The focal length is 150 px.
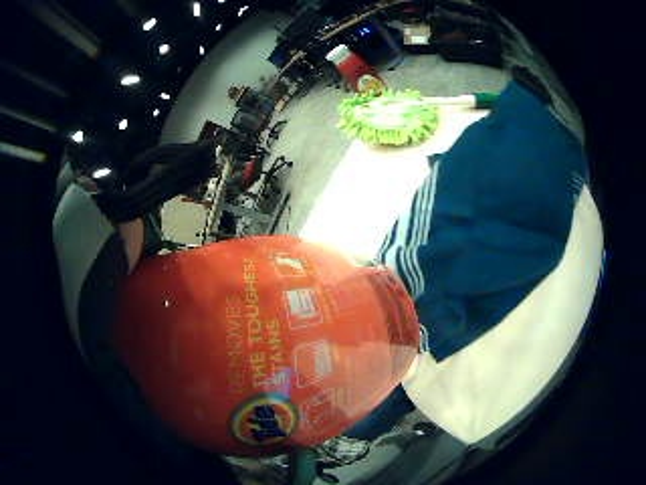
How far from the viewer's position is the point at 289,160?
6.711 ft

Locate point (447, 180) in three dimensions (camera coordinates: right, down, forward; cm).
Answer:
(13.6, -6.0, 13.9)

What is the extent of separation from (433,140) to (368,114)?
0.119 metres

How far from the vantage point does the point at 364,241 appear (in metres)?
0.255

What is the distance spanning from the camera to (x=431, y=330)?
129 mm

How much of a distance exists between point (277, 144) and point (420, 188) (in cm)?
317.1

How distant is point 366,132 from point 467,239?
0.723ft

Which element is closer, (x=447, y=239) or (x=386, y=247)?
(x=447, y=239)

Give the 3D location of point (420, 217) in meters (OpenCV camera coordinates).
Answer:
(0.113, -0.020, 0.167)

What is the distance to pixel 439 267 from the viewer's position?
128 mm

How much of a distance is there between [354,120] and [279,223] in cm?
167.5

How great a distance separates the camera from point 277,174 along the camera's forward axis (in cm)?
219.7

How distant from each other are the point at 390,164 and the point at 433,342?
0.277 meters

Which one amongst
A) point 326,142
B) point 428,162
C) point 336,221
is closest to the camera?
point 428,162

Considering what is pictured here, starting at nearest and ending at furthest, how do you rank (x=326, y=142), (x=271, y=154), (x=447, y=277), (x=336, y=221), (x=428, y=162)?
(x=447, y=277) < (x=428, y=162) < (x=336, y=221) < (x=326, y=142) < (x=271, y=154)

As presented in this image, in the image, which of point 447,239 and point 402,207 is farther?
point 402,207

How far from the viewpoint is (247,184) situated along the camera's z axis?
71.12 inches

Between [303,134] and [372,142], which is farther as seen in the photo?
[303,134]

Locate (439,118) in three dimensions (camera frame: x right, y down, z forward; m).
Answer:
(0.197, -0.205, 0.185)

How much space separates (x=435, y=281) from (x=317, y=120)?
240.0 centimetres

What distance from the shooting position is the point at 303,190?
1603 millimetres

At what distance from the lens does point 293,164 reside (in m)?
1.945

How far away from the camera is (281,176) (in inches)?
81.91
